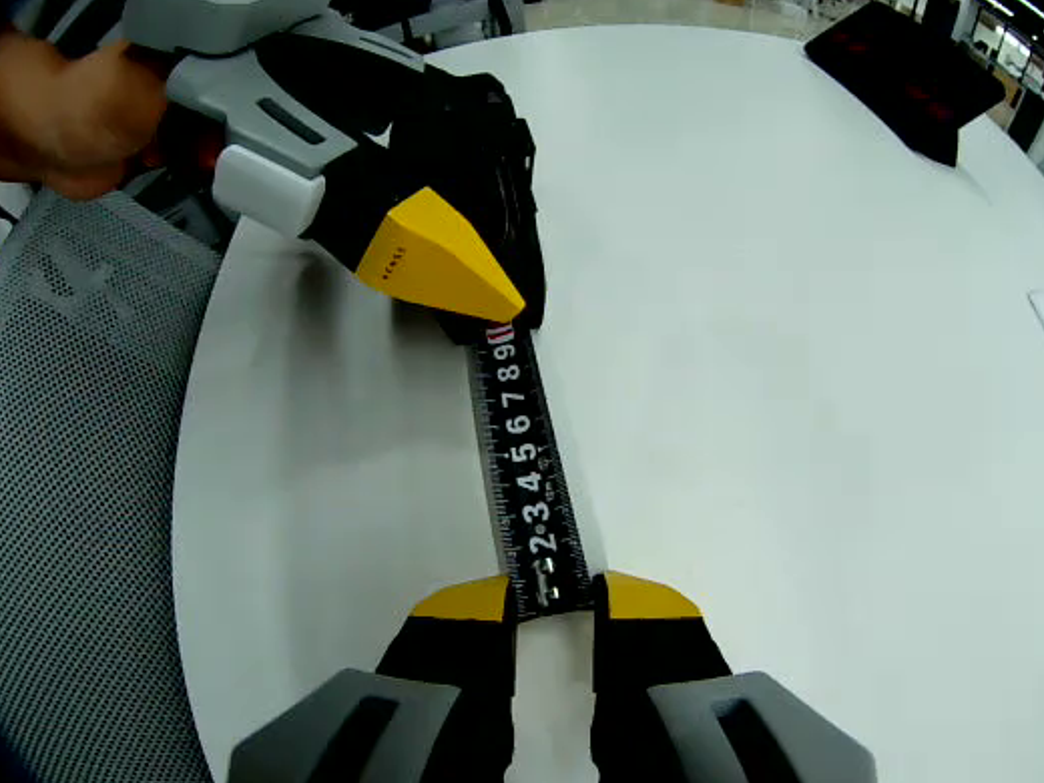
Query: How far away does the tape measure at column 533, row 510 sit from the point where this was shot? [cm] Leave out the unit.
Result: 11.3
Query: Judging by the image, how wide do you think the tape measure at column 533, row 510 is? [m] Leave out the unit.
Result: 0.022
